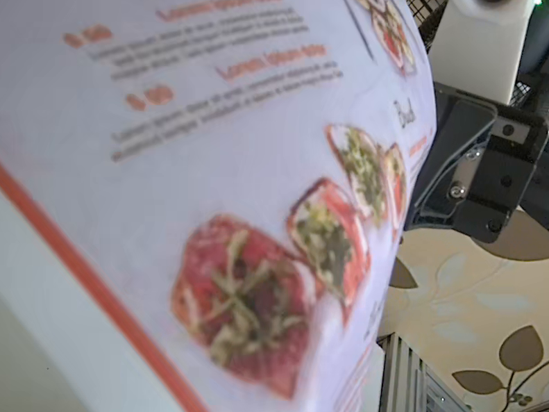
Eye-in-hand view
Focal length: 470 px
From the viewpoint of this photo, point (287,286) is 82 mm away.
The estimated depth of point (159,46) from the camera is 84 mm.
Point (124,47) lies at roughly 79 mm from the camera.
